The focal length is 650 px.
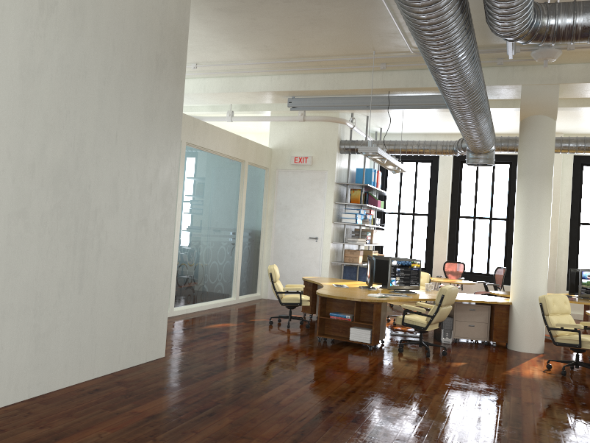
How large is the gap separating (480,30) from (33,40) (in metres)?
6.07

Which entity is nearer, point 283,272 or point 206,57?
point 206,57

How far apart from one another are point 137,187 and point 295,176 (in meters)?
8.46

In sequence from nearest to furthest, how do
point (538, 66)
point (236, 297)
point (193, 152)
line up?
point (538, 66) → point (193, 152) → point (236, 297)

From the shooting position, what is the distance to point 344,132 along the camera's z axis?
1550cm

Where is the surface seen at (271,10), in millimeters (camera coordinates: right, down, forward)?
(-307, -2725, 8408)

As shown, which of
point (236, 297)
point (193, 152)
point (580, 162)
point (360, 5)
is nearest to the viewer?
point (360, 5)

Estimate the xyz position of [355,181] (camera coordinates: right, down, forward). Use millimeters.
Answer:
(1452, -984, 16297)

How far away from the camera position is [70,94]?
18.7 ft

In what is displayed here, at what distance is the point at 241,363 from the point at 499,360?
161 inches

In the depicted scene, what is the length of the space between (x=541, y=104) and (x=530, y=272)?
2.62 meters

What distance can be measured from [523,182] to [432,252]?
7203mm

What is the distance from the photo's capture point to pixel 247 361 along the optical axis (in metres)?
7.97

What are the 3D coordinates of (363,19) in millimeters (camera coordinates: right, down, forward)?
(877, -2639, 8674)

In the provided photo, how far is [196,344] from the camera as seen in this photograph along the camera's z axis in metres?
8.73

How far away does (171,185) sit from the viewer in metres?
7.65

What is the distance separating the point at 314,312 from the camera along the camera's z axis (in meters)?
12.6

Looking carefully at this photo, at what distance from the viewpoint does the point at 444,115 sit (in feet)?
50.0

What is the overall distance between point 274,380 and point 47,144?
11.5 ft

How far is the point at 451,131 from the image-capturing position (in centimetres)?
1733

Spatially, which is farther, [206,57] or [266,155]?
[266,155]

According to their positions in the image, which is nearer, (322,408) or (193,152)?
(322,408)

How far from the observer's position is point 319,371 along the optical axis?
7.81 metres
